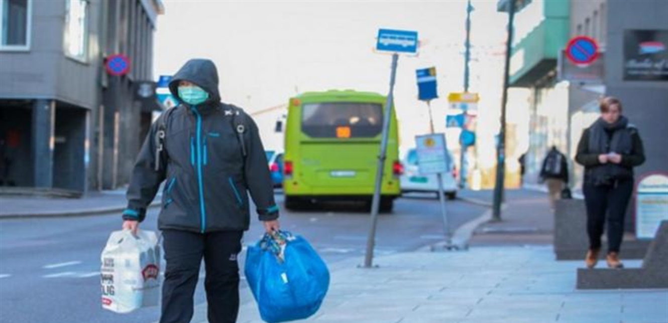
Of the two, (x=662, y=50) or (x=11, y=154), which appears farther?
(x=11, y=154)

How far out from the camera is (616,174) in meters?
11.5

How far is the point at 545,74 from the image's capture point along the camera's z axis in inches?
2053

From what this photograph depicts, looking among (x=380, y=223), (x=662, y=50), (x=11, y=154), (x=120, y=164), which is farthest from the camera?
(x=120, y=164)

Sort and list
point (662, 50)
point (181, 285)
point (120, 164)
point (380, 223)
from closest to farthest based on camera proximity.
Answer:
point (181, 285)
point (662, 50)
point (380, 223)
point (120, 164)

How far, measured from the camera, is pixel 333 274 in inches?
564

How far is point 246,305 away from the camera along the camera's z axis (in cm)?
1098

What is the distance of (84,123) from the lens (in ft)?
129

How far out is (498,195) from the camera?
91.5 feet

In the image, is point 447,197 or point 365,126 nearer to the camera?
point 365,126

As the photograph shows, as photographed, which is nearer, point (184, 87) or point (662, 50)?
point (184, 87)

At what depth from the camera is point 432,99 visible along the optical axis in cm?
1847

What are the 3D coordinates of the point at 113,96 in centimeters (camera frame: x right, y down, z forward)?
(-732, -218, 4194)

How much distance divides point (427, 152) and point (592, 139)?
6.78 meters

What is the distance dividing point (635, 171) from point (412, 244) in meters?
4.61

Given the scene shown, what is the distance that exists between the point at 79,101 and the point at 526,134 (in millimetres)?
29490

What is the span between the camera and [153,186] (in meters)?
7.14

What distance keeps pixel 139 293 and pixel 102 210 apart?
2166cm

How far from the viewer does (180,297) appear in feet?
22.5

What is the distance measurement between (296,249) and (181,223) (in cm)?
71

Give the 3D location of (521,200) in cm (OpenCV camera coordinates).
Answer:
(612, 127, 4119)

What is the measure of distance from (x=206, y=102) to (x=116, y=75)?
34825 mm

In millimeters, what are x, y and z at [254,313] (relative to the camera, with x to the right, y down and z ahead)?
(-648, 1245, 10336)
